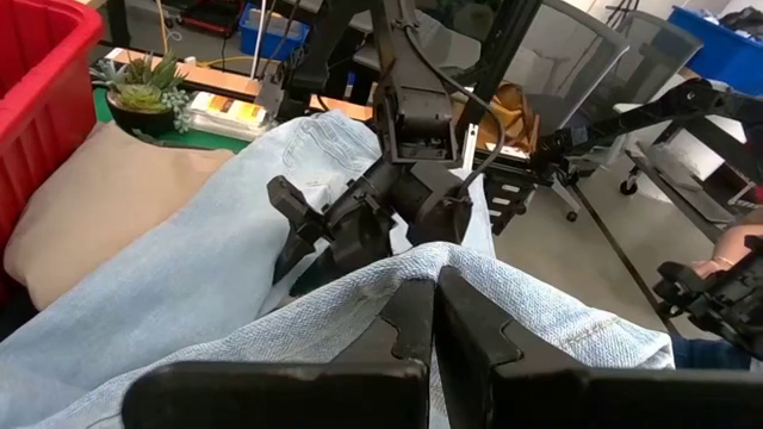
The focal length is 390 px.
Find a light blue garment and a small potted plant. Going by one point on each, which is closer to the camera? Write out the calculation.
Light blue garment: at (165, 308), depth ~ 32.8 cm
Small potted plant: at (147, 101), depth ~ 61.3 cm
Comparison: 32.8 < 61.3
Closer: light blue garment
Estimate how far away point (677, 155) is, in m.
2.704
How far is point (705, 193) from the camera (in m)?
2.387
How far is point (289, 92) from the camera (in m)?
0.768
